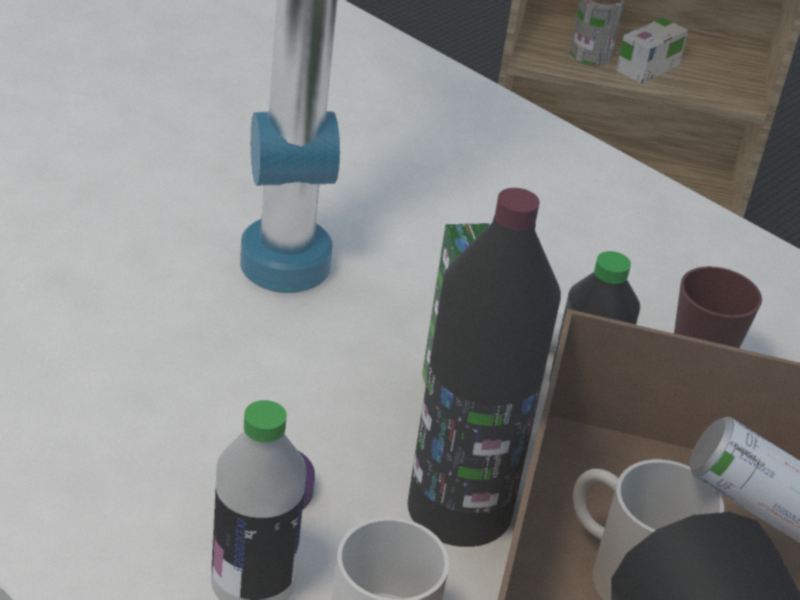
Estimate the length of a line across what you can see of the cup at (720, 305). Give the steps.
True size ≈ 6.9 cm
Edges: (679, 296), (756, 313)
Size in pixels = √((756 - 679)² + (313 - 296)²) = 79 px
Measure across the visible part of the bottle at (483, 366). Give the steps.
True size ≈ 8.5 cm
Edges: (430, 357), (543, 376)
Size in pixels = √((543 - 430)² + (376 - 357)²) = 115 px
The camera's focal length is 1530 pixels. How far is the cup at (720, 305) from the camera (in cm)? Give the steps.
Depth = focal length × true size / size in pixels = 1530 × 6.9 / 79 = 133.6 cm
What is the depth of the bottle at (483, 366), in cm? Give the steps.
Depth = focal length × true size / size in pixels = 1530 × 8.5 / 115 = 113.1 cm
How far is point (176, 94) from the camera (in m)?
1.726
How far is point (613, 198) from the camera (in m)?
1.657
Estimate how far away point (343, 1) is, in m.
1.944
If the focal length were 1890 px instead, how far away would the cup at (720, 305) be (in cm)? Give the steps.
Depth = focal length × true size / size in pixels = 1890 × 6.9 / 79 = 165.1 cm
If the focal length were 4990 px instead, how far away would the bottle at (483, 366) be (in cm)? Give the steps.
Depth = focal length × true size / size in pixels = 4990 × 8.5 / 115 = 368.8 cm
